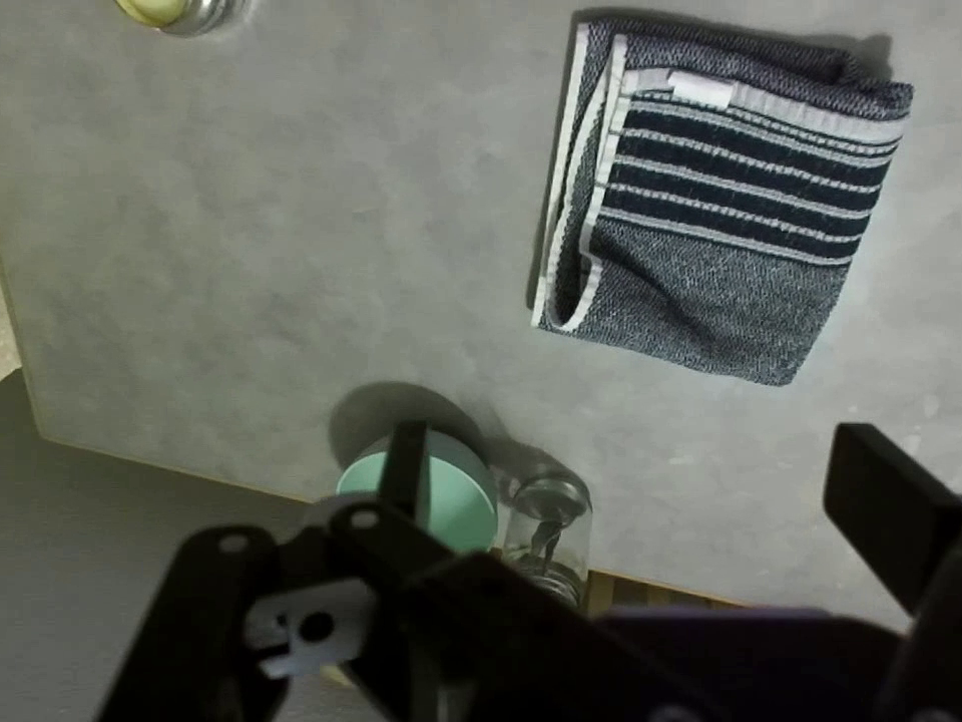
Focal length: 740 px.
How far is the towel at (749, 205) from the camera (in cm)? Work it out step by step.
Real size ≈ 21.9 cm
Edges: (550, 164), (865, 229)
Size in the image = √((865 - 550)² + (229 - 164)²) = 322 px
Distance from the camera = focal length · real size / size in the image = 740 · 21.9 / 322 = 50.3 cm
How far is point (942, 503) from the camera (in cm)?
12.6
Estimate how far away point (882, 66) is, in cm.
47.7
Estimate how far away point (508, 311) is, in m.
0.624
